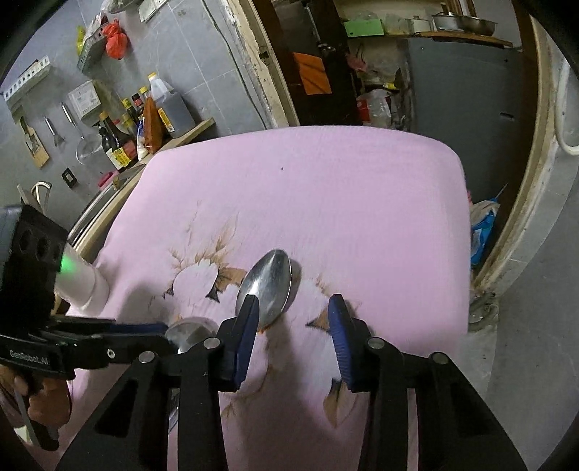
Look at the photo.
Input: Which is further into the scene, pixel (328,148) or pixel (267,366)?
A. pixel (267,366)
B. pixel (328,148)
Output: B.
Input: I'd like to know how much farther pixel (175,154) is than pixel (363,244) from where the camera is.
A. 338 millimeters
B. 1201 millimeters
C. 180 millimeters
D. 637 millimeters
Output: C.
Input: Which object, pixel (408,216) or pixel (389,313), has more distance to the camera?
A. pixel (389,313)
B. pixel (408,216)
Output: B.
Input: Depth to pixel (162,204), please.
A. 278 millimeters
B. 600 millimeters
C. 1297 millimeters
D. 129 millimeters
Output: A.
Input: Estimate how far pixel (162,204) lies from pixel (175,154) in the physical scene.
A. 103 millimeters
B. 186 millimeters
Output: A.
